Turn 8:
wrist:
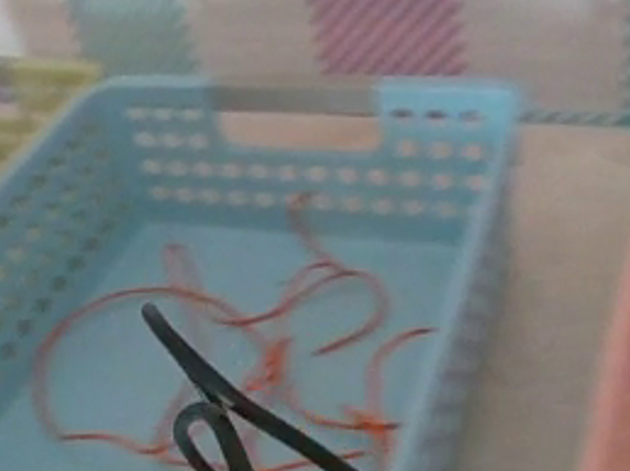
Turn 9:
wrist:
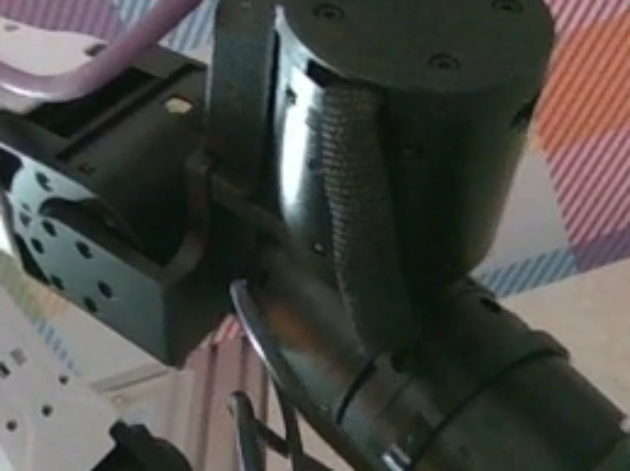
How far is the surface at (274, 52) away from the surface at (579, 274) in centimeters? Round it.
65 cm

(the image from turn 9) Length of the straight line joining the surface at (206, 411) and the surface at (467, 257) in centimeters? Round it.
55 cm

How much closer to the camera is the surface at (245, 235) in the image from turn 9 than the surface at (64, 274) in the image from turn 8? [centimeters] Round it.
20 cm

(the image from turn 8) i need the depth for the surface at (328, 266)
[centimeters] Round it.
45 cm

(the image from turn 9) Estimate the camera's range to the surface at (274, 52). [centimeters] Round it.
20 cm

